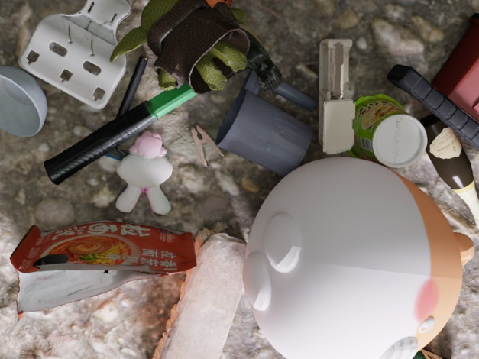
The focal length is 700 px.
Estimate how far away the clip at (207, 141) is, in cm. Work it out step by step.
Edge pixels: (192, 125), (214, 160)
Actual span ≈ 5.7 cm
Span in the image = √((214 - 192)² + (160 - 125)²) = 41 px
Distance from the camera = focal length · actual span / span in the image = 700 · 5.7 / 41 = 97.3 cm
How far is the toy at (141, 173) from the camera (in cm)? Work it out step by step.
Edge pixels: (155, 132), (155, 213)
Actual span ≈ 10.9 cm
Span in the image = 213 - 132 = 81 px
Distance from the camera = focal length · actual span / span in the image = 700 · 10.9 / 81 = 94.2 cm
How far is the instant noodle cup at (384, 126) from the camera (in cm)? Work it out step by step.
Edge pixels: (353, 130), (425, 130)
Actual span ≈ 9.5 cm
Span in the image = 425 - 353 = 72 px
Distance from the camera = focal length · actual span / span in the image = 700 · 9.5 / 72 = 92.4 cm
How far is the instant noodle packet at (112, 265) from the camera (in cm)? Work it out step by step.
Edge pixels: (17, 272), (193, 238)
Actual span ≈ 23.1 cm
Span in the image = √((193 - 17)² + (272 - 238)²) = 179 px
Distance from the camera = focal length · actual span / span in the image = 700 · 23.1 / 179 = 90.3 cm
